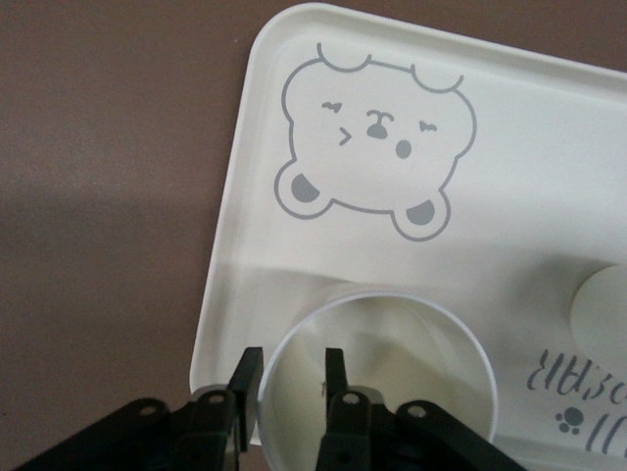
Q1. Is it more than 380 millimeters from the camera to the spot at pixel [595, 308]? Reply YES or NO.
A1. NO

Q2. Estimate the distance between the camera and the spot at pixel [468, 49]. Answer in mm. Roughly is fine. Leave out the unit.
A2. 191

Q3. Is the spot at pixel [564, 38] less than 100 millimeters away from where the picture was taken? Reply YES or NO.
A3. NO

Q4. How far are the spot at pixel [312, 37] and the spot at pixel [468, 49] from each other in mm? Roughly is fine. Leave out the unit.
A4. 80

Q5. Compute the depth of the spot at pixel [8, 192] in camera coordinates. Answer in mm. Roughly is fine. Leave out the unit.
A5. 194

Q6. does the camera sit more than 400 millimeters from the spot at pixel [312, 37]
Reply YES or NO.
A6. NO

